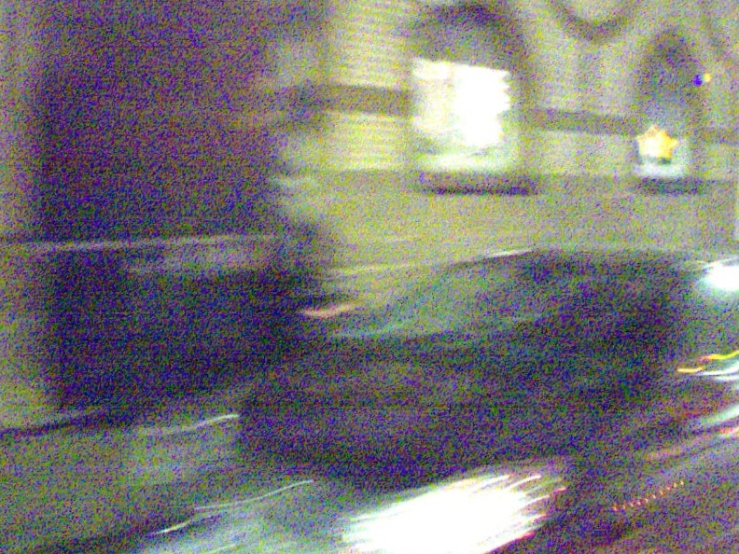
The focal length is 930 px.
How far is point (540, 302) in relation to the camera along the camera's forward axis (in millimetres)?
4327

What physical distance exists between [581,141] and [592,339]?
259 inches

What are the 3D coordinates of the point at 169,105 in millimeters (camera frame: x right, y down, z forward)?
(-1993, -1637, 8984)

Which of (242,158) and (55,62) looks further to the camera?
(55,62)

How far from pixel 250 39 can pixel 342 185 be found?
5.04 feet

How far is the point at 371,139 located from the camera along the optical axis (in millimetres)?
8223

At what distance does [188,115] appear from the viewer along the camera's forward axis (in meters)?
8.80

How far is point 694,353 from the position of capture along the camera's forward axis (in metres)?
4.13

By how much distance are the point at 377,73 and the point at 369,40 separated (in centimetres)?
29

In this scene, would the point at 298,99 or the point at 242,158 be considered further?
the point at 242,158

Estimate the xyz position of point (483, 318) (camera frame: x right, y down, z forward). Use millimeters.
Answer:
(558, 201, 4905)

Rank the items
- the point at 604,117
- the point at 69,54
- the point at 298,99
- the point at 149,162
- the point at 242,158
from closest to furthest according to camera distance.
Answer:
1. the point at 298,99
2. the point at 242,158
3. the point at 149,162
4. the point at 69,54
5. the point at 604,117

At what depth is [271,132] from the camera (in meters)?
8.08

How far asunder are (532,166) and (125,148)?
14.2 ft

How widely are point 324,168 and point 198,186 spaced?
5.26 feet

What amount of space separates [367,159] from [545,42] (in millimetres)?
3152

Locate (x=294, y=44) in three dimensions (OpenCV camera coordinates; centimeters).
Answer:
(-64, -188, 773)

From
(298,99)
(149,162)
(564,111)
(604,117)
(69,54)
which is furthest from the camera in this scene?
(604,117)

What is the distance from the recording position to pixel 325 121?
7746mm

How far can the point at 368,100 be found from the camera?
26.7 ft

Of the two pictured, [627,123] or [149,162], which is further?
[627,123]

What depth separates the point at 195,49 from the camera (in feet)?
28.5

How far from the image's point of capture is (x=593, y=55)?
11107 mm
